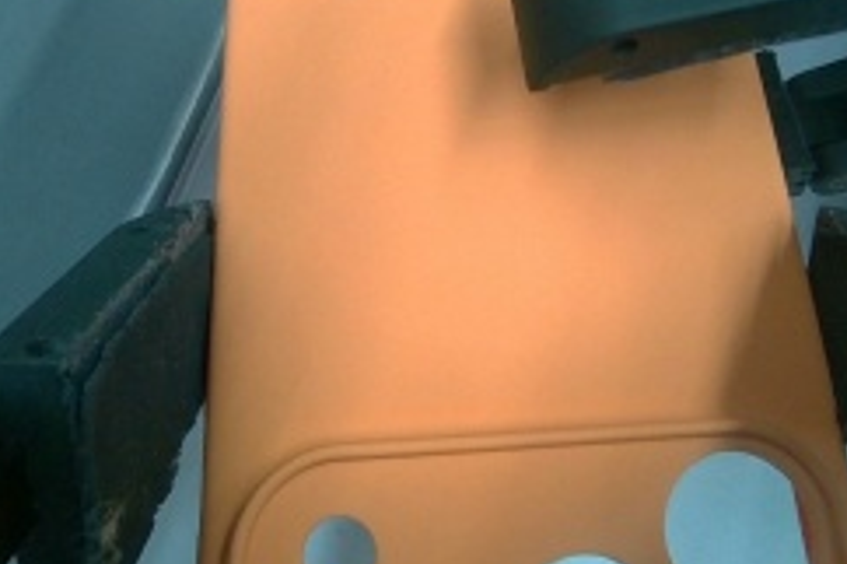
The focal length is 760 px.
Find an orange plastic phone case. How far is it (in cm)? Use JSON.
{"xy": [512, 317], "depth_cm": 8.2}
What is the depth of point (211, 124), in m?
0.177
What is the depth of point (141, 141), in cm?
17.4
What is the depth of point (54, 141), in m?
0.173
